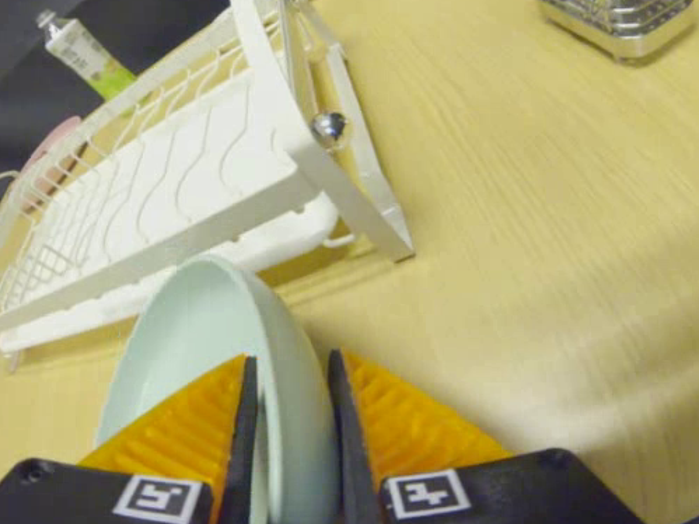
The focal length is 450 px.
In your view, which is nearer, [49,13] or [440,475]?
[440,475]

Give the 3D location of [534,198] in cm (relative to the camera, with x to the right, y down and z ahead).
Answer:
(8.4, -2.9, 19.1)

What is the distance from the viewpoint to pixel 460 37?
296 millimetres

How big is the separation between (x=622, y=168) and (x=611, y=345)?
0.300 feet

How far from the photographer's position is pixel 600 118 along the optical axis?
0.631 ft

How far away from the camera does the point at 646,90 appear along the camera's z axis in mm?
184

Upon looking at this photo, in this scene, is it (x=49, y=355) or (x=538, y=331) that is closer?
(x=538, y=331)

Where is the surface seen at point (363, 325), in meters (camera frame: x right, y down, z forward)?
(0.007, 0.033, 0.199)

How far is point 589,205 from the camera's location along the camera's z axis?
6.86 inches

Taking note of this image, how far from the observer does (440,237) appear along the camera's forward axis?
206 millimetres

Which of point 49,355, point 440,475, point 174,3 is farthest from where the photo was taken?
point 174,3

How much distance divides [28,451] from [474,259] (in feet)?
1.214

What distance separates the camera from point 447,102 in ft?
0.848

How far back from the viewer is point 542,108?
21.6cm

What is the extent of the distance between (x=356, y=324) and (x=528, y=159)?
0.121 metres

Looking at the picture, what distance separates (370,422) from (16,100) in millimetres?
998

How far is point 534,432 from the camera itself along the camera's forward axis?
13.6 cm
